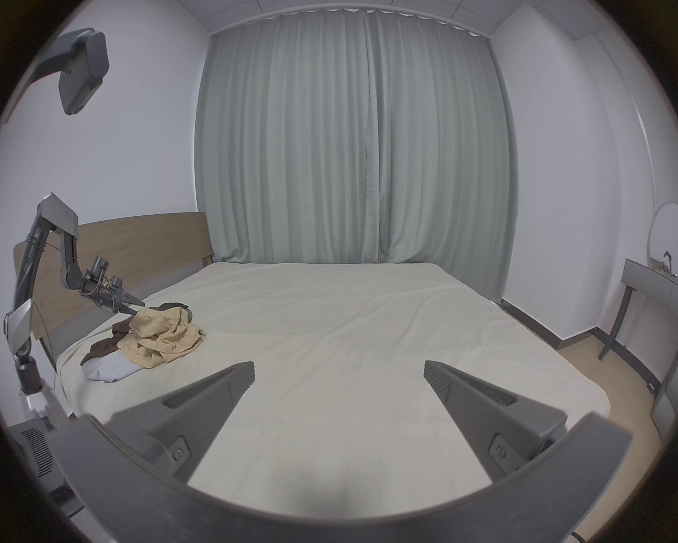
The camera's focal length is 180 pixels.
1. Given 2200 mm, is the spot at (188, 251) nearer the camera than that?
yes
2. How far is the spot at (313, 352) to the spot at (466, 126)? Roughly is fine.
1869 mm
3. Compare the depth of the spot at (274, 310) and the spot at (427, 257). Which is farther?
the spot at (427, 257)
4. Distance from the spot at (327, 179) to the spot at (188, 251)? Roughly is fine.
1224 mm
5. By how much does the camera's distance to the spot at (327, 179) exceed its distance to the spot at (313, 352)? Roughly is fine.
795 mm
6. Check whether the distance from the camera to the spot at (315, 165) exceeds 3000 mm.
no
